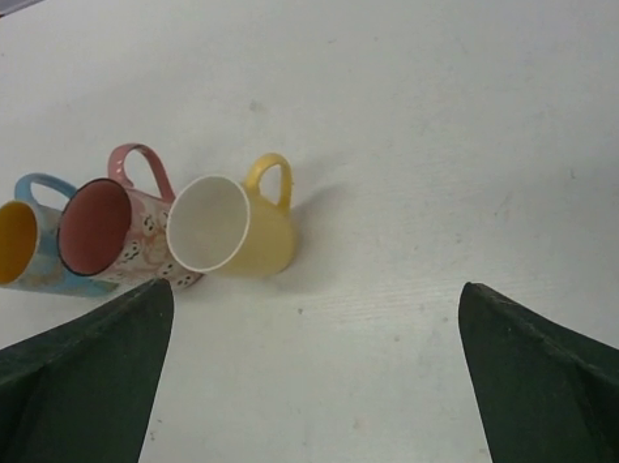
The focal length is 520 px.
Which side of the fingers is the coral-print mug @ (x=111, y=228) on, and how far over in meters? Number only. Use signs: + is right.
-0.200
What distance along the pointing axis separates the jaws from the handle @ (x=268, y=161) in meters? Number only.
0.226
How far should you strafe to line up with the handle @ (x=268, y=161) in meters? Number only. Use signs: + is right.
-0.043
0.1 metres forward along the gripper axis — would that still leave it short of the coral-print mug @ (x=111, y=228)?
Yes
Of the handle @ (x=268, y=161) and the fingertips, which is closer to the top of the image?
The handle @ (x=268, y=161)
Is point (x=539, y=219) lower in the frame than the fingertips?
No
